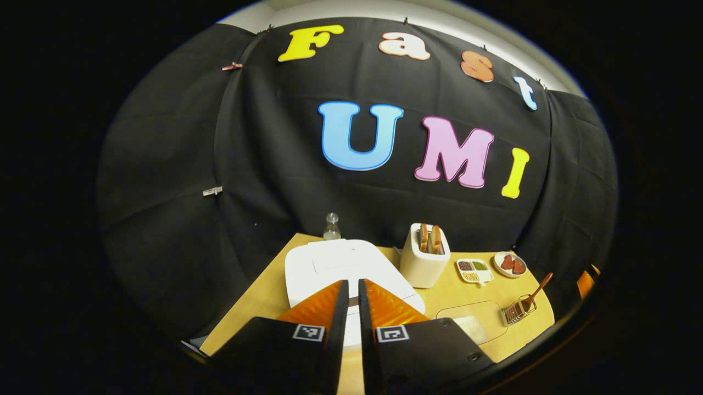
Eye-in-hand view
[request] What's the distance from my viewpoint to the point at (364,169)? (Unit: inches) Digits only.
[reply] 27.2
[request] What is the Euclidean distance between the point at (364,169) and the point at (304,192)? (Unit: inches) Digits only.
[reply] 10.7
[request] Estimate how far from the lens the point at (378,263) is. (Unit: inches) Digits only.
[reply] 14.6
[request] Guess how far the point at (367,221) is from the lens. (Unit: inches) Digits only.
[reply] 30.0
